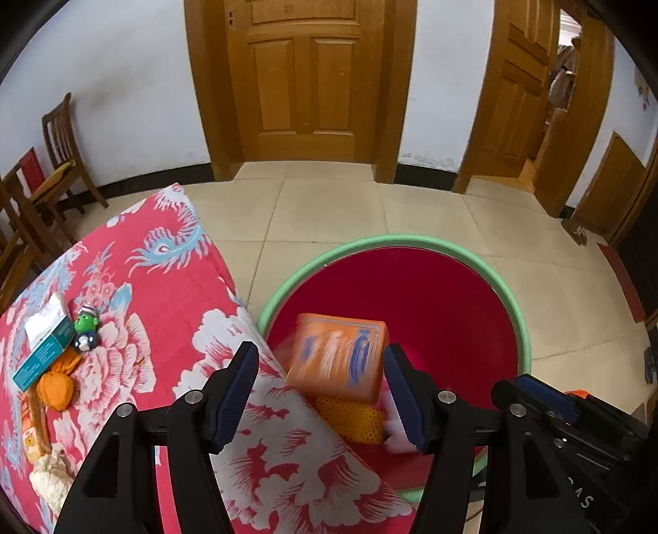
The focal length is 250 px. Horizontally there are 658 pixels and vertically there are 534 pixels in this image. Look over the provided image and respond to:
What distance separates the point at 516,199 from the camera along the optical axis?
129.7cm

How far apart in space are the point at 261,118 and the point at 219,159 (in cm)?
33.4

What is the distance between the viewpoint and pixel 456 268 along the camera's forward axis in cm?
24.1

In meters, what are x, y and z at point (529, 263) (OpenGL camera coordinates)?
(1.020, 0.086, -0.954)

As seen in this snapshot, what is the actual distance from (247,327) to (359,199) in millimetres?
1115

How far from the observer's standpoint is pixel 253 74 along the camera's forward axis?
3.153ft

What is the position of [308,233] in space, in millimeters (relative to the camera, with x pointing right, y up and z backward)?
(-63, 198, -1032)

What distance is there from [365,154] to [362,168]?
0.093 m

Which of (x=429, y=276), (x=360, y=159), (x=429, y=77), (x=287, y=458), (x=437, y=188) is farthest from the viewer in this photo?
(x=360, y=159)

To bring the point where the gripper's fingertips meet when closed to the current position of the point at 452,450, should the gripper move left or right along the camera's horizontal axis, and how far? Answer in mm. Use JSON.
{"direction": "right", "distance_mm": 35}

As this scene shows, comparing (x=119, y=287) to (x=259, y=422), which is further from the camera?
(x=119, y=287)

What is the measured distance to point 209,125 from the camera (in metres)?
1.008

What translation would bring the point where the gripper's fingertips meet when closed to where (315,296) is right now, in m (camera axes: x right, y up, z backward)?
(-0.008, 0.019, -0.135)

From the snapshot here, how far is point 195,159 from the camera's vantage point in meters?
1.186

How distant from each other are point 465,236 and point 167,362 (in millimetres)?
1208

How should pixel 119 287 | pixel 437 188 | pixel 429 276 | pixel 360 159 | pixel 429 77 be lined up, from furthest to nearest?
1. pixel 360 159
2. pixel 437 188
3. pixel 429 77
4. pixel 429 276
5. pixel 119 287

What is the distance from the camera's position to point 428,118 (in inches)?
37.23

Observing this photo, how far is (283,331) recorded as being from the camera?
0.235m

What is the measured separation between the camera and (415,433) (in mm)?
69

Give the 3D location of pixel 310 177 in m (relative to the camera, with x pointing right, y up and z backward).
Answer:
(-0.072, 0.561, -1.291)

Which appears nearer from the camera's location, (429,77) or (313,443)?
(313,443)

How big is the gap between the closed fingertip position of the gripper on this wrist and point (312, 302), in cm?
13.6

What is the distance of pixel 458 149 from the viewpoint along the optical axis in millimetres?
1050

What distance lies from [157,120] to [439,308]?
1532mm

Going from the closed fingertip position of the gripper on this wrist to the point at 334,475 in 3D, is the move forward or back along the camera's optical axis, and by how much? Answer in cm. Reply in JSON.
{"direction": "back", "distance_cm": 1.8}

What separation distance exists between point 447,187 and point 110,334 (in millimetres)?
1505

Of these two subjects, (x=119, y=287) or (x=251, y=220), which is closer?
(x=119, y=287)
